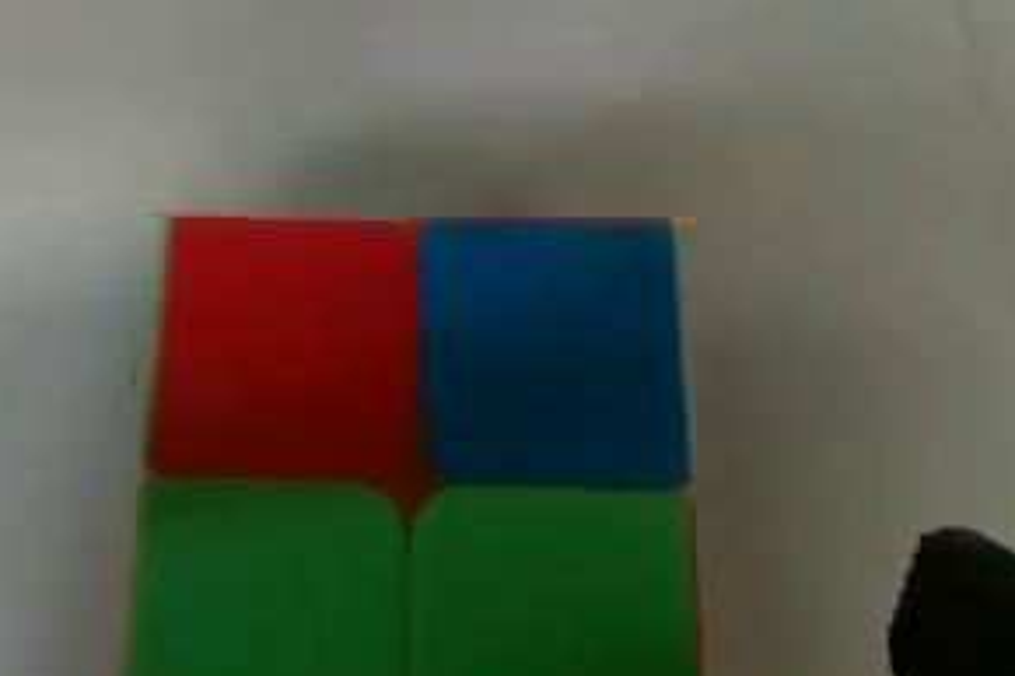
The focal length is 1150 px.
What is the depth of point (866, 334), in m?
0.153
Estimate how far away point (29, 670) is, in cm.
14.2
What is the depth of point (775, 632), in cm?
14.0
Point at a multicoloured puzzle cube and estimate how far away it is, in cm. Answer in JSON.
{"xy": [418, 628], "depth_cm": 10.0}
